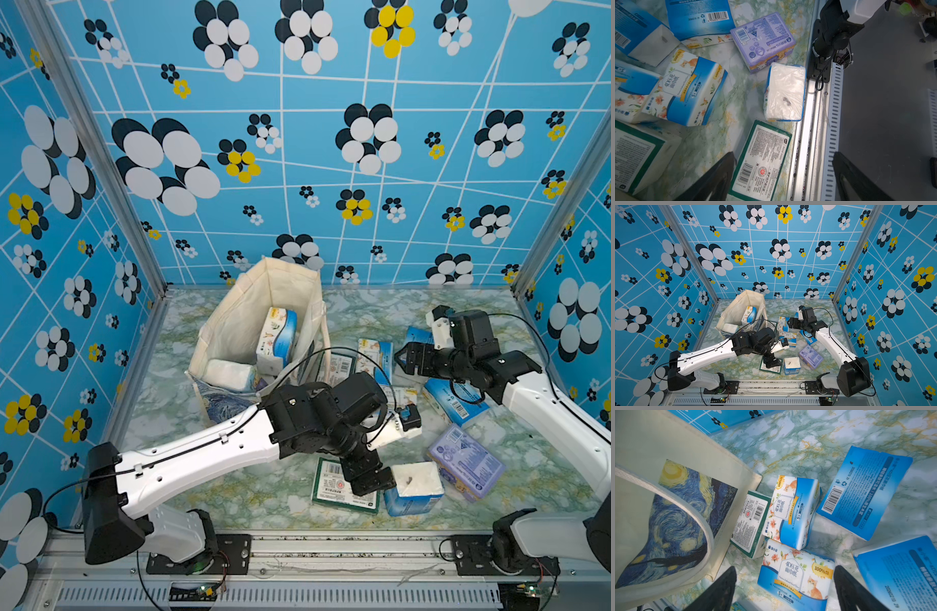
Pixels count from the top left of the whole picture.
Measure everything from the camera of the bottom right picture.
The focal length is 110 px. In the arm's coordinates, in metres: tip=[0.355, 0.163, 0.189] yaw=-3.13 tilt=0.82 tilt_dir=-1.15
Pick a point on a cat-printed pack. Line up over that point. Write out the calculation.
Cat-printed pack: at (796, 575)
Where the gripper would land: (809, 557)
Error right in the picture: about -0.023 m
Error up in the picture: about -0.030 m
Picture right, in the arm's axes = (cos(yaw), sin(yaw)) = (cos(-3.13), sin(-3.13)) = (-1.000, -0.012)
Picture up, in the arm's axes = (-sin(yaw), cos(yaw)) = (0.012, -1.000)
Move = error right * picture right + error up * picture up = -0.023 * (-1.000, -0.012) + (-0.030) * (0.012, -1.000) = (0.023, 0.030) m
Target = tip + move = (0.355, 0.163) + (0.023, 0.030) = (0.378, 0.193) m
Length of the move = sqrt(0.023^2 + 0.030^2) = 0.038 m
Lined up before moving (within 0.02 m)? 0.038 >= 0.02, so no
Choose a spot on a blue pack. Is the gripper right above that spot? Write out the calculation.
Blue pack: at (862, 491)
Where the gripper would land: (809, 557)
Error right in the picture: about 0.091 m
Error up in the picture: about 0.097 m
Picture right, in the arm's axes = (cos(yaw), sin(yaw)) = (cos(-3.13), sin(-3.13)) = (-1.000, -0.012)
Picture up, in the arm's axes = (-sin(yaw), cos(yaw)) = (0.012, -1.000)
Move = error right * picture right + error up * picture up = 0.091 * (-1.000, -0.012) + 0.097 * (0.012, -1.000) = (-0.090, -0.098) m
Target = tip + move = (0.355, 0.163) + (-0.090, -0.098) = (0.265, 0.065) m
Length of the move = sqrt((-0.090)^2 + (-0.098)^2) = 0.133 m
Lined up (within 0.02 m)? 0.133 >= 0.02, so no
